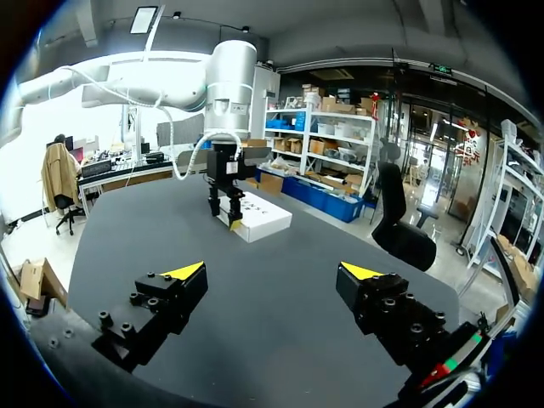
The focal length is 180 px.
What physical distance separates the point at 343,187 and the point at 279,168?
1.262 meters

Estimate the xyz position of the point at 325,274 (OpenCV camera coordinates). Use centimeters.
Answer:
(10.0, 13.6, 31.5)

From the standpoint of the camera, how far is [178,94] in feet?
0.968

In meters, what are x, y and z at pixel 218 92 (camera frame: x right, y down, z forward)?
(-0.105, -0.214, 0.282)

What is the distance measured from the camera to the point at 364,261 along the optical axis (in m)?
0.355

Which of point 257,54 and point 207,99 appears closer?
point 207,99

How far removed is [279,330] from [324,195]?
228.5cm

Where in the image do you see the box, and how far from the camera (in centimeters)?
[259, 219], 42.6 centimeters

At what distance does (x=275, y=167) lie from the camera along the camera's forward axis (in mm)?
3313

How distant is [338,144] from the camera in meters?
2.825

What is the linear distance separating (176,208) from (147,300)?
1.719ft

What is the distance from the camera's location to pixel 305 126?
2.902 meters

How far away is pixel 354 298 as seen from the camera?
79 millimetres

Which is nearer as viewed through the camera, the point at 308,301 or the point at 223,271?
the point at 308,301

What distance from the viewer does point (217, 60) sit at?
0.859 ft

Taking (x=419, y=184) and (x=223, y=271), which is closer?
(x=223, y=271)

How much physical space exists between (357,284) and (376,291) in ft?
0.043

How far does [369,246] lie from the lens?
409 mm
